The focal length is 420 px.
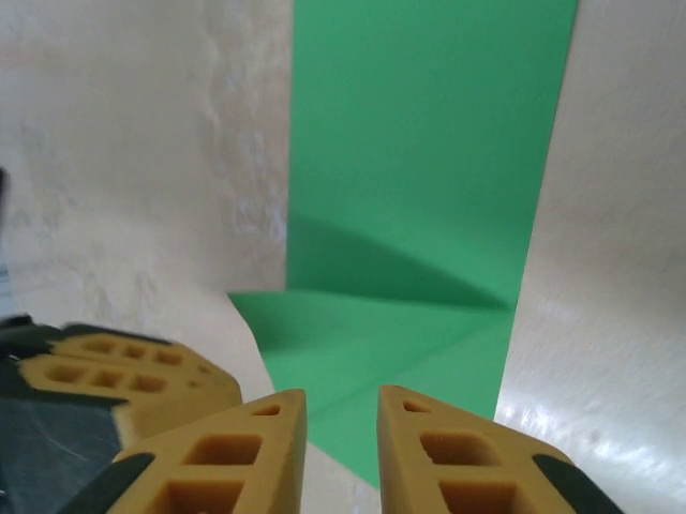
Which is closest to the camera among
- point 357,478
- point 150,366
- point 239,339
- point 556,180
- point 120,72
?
point 556,180

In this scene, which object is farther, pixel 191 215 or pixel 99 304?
pixel 99 304

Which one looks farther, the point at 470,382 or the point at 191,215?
the point at 191,215

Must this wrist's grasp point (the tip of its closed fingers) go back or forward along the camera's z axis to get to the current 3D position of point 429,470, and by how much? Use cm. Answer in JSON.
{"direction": "back", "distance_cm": 3.4}

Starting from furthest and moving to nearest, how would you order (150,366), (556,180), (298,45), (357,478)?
(357,478)
(298,45)
(150,366)
(556,180)

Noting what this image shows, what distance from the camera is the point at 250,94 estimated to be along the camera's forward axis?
18.9cm

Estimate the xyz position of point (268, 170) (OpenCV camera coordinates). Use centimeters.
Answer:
(-3.2, -3.7, 18.9)

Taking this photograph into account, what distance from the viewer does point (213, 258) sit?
229 millimetres

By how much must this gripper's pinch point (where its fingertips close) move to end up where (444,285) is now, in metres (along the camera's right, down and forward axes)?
(0.034, -0.023, 0.048)

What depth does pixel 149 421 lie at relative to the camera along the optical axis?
0.387 feet

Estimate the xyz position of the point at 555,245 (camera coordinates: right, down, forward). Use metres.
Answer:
(0.060, -0.002, 0.117)

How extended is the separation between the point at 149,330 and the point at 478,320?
24.5 centimetres

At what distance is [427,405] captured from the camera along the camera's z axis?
0.268 ft

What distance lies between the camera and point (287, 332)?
19.2 centimetres

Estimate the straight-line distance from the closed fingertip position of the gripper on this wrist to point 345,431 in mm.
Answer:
101

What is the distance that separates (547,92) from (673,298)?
6.1 centimetres

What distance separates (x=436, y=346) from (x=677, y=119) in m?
0.093

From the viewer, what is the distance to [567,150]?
0.112m

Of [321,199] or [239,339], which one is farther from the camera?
[239,339]

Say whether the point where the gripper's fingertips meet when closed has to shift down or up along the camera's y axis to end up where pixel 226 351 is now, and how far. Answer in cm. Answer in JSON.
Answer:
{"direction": "down", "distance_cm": 2.1}

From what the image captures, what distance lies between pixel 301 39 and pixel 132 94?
0.485 feet

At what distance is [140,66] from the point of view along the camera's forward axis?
0.246 meters

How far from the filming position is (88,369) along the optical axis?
0.429 feet

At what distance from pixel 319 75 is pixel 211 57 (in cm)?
7.3

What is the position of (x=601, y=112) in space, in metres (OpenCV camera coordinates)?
(0.066, -0.036, 0.105)

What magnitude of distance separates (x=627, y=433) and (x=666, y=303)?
0.038 metres

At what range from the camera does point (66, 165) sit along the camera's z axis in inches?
13.77
